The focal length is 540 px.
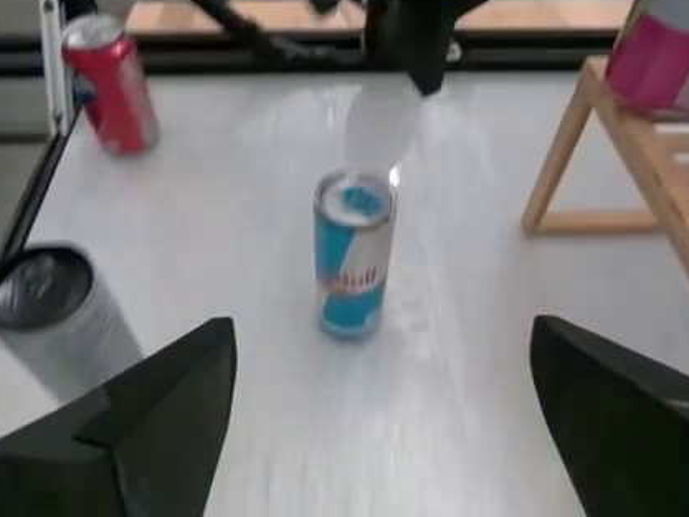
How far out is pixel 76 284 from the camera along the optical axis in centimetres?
25.8

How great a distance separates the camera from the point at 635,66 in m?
0.319

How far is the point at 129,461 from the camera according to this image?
0.202ft

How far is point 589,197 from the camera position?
529 millimetres

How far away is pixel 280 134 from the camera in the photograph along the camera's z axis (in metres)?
0.580

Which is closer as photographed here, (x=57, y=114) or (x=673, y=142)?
(x=673, y=142)

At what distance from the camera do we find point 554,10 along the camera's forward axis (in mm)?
754

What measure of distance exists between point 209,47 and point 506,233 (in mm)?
435

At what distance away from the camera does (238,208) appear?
50.9 cm

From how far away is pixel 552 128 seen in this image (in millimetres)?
598

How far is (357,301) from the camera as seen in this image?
37.8 cm

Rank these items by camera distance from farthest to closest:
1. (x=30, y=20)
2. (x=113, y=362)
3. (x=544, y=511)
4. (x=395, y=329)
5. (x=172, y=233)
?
(x=30, y=20) → (x=172, y=233) → (x=395, y=329) → (x=544, y=511) → (x=113, y=362)

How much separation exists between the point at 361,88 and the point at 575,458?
59.5cm

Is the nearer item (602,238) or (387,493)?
(387,493)

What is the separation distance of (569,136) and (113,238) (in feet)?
1.298

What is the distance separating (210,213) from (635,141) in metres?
0.352

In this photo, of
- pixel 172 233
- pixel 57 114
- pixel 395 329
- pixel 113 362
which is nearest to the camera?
pixel 113 362

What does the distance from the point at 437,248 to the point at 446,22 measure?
0.736ft

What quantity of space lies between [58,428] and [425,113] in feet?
1.937

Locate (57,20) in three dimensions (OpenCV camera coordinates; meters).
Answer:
(-0.303, -0.250, 0.552)

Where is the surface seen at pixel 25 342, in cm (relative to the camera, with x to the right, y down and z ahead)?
(-15.0, 4.0, 24.6)

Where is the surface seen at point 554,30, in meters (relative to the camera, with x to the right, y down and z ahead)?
(0.274, -0.298, 0.700)

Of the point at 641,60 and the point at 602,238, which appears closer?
the point at 641,60
